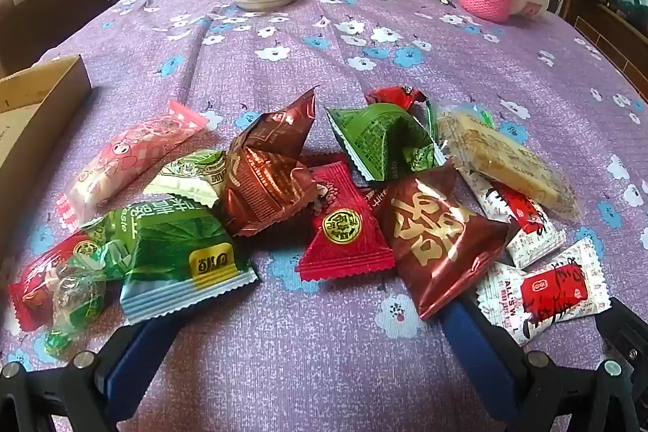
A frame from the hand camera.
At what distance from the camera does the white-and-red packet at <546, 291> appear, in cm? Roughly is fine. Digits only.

9

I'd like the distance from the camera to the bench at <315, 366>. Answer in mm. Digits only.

100

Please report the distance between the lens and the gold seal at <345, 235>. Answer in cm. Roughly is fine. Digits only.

11

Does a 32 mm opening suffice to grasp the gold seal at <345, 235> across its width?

Yes

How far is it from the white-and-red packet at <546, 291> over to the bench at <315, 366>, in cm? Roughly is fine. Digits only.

10

